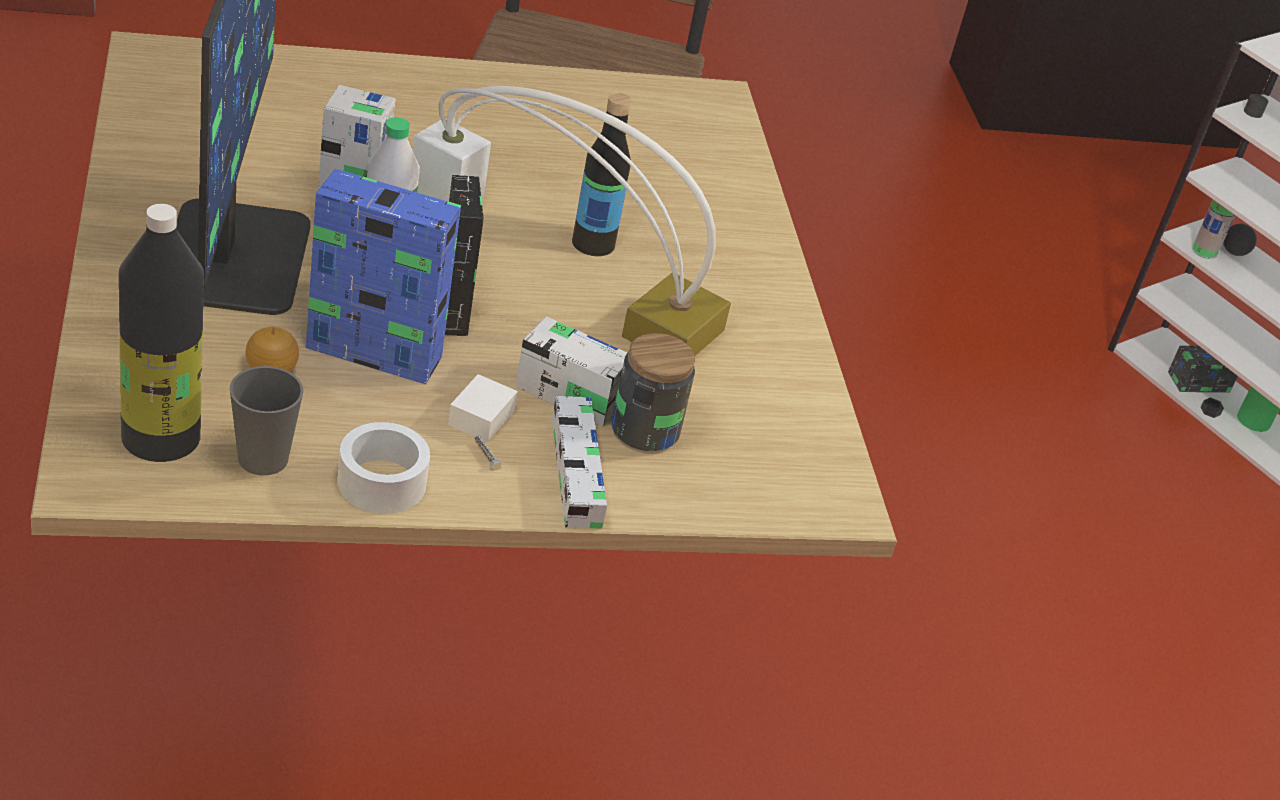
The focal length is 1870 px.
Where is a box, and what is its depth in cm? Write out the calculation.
Position in the image: (464, 252)
Edge pixels: (462, 335), (467, 176)
Span in pixels = sqrt((467 - 462)**2 + (335 - 176)**2) = 159 px
Real span ~ 20.2 cm
Depth = focal length * real span / span in pixels = 1870 * 20.2 / 159 = 237.6 cm
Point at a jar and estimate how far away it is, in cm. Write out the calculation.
Position in the image: (653, 392)
Edge pixels: (639, 449), (666, 335)
Span in pixels = sqrt((666 - 639)**2 + (449 - 335)**2) = 117 px
Real span ~ 14.0 cm
Depth = focal length * real span / span in pixels = 1870 * 14.0 / 117 = 223.8 cm
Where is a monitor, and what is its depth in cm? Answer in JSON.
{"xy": [249, 232], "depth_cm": 243.4}
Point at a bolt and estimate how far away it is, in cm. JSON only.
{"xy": [487, 452], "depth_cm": 218.5}
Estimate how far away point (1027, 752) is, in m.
3.125
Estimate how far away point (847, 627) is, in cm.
328.0
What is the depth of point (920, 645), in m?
3.276
